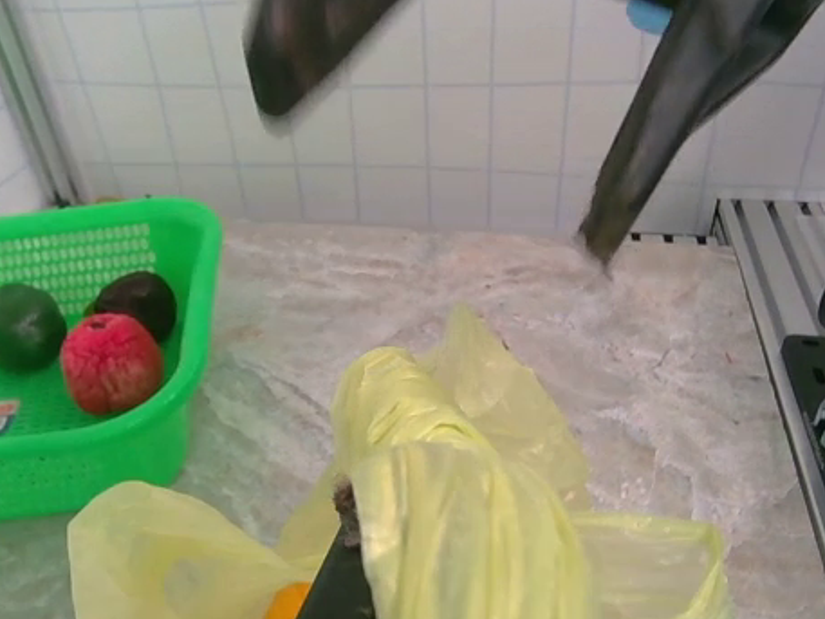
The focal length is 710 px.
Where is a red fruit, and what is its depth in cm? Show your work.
Position in the image: (111, 360)
Edges: (63, 377), (158, 346)
Size in the image = sqrt((158 - 63)^2 + (377 - 346)^2) = 100 px
Real size ≈ 6.5 cm
Depth = focal length * real size / size in the image = 710 * 6.5 / 100 = 46.1 cm
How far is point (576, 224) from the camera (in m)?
0.735
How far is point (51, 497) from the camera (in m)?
0.420
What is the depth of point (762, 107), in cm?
63.1
